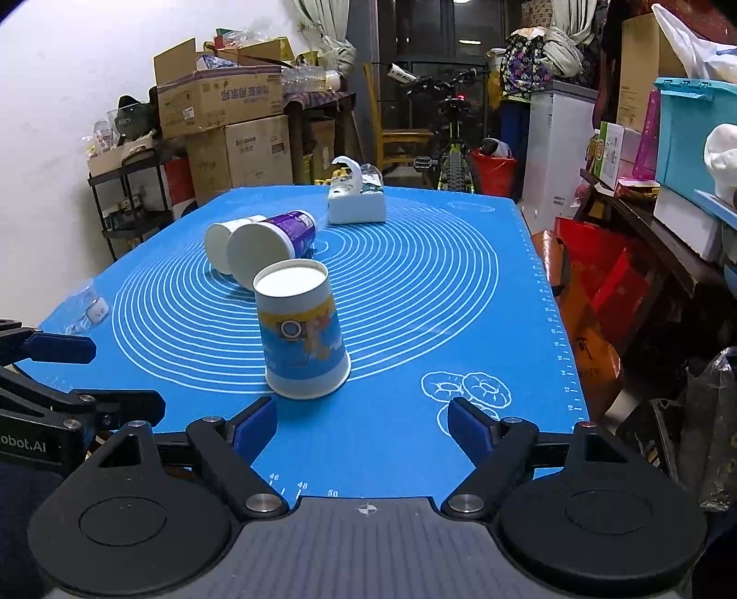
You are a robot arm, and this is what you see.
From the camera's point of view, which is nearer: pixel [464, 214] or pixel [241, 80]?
Pixel [464, 214] is closer.
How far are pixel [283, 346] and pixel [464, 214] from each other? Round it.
That's roughly 46 centimetres.
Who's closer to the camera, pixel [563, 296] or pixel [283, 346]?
pixel [283, 346]
